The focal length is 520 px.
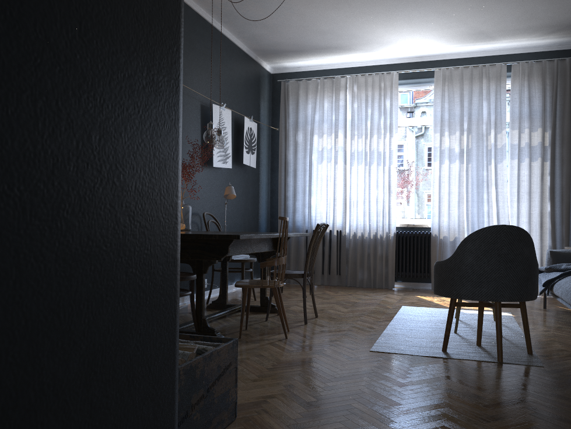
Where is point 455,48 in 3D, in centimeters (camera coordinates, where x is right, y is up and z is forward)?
(208, 204, 638)

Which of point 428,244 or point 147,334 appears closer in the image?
point 147,334

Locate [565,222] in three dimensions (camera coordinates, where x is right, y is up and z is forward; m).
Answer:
(3.24, -0.09, 5.95)

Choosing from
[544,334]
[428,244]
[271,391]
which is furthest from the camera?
[428,244]

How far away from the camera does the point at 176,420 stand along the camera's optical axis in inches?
58.3

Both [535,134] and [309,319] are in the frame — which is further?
[535,134]

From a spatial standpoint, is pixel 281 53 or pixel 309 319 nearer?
pixel 309 319

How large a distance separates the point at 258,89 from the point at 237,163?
4.07 ft

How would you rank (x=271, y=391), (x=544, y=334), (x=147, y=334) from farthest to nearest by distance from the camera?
(x=544, y=334)
(x=271, y=391)
(x=147, y=334)

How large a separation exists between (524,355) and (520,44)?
14.5ft

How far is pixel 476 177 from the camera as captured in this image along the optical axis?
20.7 feet

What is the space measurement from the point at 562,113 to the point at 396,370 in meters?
4.62

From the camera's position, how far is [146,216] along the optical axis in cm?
134

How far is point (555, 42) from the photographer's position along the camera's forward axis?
20.1ft

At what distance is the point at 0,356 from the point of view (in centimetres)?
91

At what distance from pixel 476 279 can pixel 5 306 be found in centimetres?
270

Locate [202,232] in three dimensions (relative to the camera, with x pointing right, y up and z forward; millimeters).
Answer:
(-647, -142, 4048)

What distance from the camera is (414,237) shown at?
6.70m

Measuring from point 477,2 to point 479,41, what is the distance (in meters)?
1.13

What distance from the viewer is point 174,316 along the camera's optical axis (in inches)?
57.8

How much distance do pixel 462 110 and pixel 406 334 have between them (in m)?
3.61

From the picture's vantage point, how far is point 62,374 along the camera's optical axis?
3.46 ft

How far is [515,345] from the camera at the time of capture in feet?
11.2
